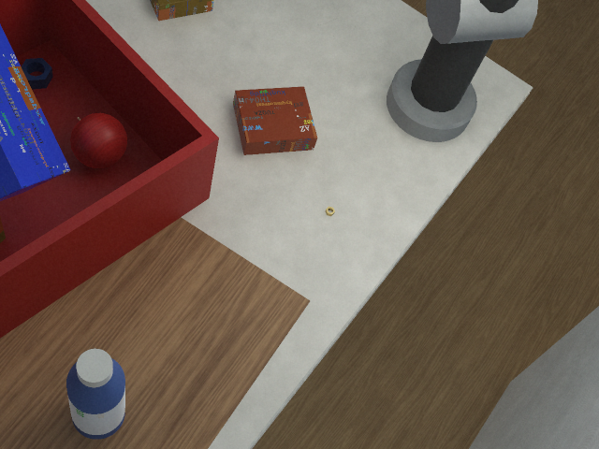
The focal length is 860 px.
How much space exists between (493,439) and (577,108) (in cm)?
98.9

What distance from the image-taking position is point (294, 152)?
103.4 cm

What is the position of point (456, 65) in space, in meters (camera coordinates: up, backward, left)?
(0.182, -0.984, -0.180)

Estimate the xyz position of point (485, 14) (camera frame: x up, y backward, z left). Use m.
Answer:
(0.221, -0.902, -0.195)

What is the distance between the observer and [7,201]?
3.051ft

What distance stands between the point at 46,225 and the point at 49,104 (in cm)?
16.3

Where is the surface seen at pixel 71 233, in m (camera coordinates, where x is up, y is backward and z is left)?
(-0.008, -0.800, 0.212)

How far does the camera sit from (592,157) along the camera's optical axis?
2.042m

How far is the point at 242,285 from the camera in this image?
0.933 metres

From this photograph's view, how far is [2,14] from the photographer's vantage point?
0.955m

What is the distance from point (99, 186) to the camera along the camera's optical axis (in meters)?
0.959

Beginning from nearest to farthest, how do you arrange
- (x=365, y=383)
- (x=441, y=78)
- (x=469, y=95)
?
(x=441, y=78) → (x=469, y=95) → (x=365, y=383)

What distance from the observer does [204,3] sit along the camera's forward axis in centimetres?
110.2

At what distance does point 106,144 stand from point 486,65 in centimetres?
53.4

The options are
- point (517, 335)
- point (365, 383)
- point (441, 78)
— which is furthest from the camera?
point (517, 335)

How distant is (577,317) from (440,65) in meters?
1.001

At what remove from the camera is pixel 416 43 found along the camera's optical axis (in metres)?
1.158

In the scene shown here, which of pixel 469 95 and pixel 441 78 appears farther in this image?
pixel 469 95

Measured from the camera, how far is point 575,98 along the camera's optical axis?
2.126m

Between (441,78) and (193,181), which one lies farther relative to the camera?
(441,78)

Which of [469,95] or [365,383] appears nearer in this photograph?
[469,95]

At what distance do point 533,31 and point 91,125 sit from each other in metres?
1.584

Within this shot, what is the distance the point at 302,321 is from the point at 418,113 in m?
0.307
